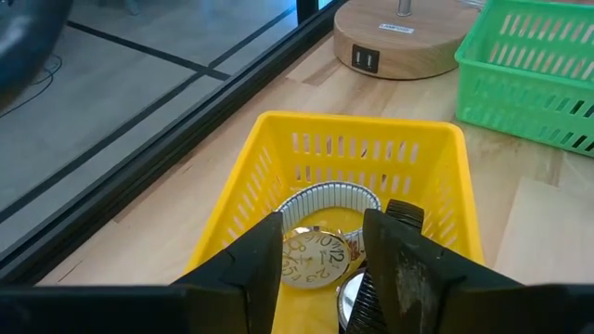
side shift to align with the yellow bin located at <396, 156> - 4.7 centimetres right
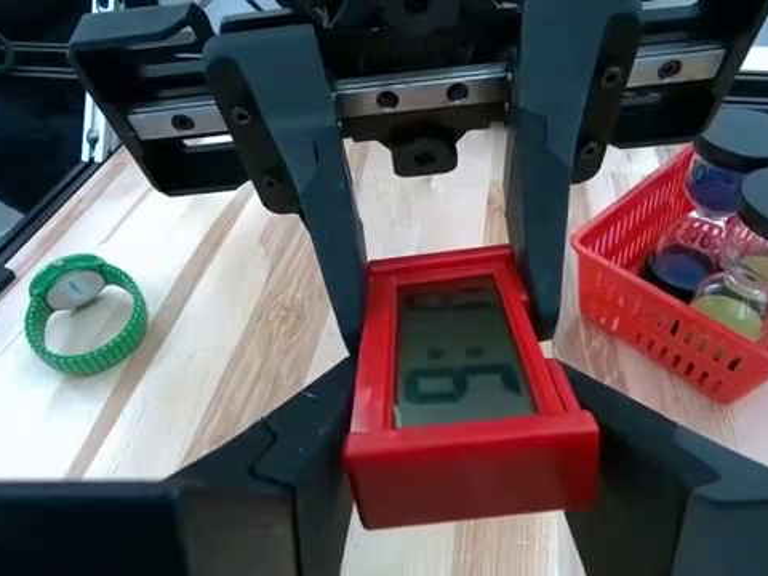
side shift to align with the green strap located at <84, 365> - 18.2 centimetres left
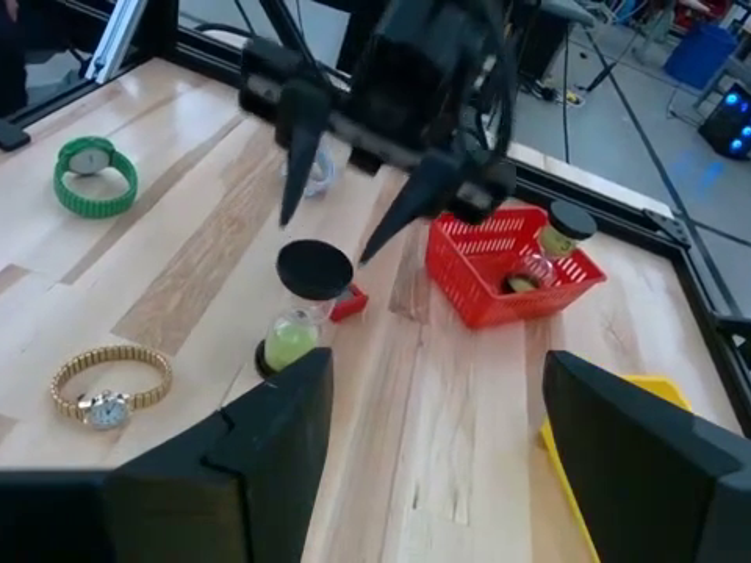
side shift to align with the black round disc located at <313, 263> - 5.7 centimetres left
